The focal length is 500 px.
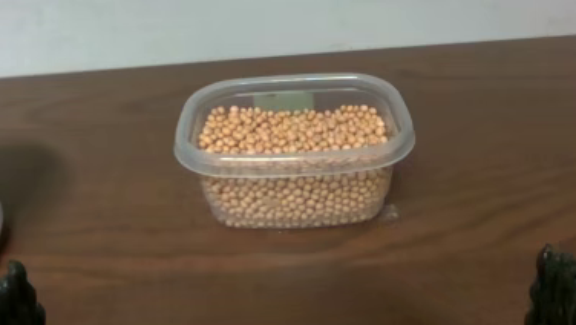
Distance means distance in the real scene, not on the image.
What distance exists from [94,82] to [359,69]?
0.314 meters

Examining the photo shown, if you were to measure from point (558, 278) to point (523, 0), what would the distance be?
607 mm

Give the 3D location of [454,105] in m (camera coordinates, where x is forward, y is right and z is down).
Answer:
(0.497, 0.165, -0.058)

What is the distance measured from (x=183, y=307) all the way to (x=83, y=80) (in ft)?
1.261

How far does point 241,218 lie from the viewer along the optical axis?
13.65 inches

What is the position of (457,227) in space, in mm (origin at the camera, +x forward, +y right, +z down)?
(353, 118, 45)

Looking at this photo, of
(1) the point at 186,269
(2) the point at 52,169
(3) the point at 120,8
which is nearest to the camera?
(1) the point at 186,269

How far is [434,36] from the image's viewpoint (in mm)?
617

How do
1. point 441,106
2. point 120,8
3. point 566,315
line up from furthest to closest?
point 120,8, point 441,106, point 566,315

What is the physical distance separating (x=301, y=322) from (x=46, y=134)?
0.335 metres

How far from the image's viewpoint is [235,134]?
36.4cm

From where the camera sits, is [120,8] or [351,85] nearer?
[351,85]

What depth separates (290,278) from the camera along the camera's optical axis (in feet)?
1.054

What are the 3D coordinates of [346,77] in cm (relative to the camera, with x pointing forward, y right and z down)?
(39.3, 4.6, -6.8)

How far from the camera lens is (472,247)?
1.102 feet

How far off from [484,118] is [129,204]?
12.98 inches

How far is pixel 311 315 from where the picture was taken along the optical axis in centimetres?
29.9

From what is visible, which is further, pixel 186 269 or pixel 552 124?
pixel 552 124

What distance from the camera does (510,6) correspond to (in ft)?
1.982

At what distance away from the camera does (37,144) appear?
470mm

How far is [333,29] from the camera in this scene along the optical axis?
1.972ft

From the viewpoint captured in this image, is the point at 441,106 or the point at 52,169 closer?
the point at 52,169

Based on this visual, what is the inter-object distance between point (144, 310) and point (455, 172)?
0.257 m
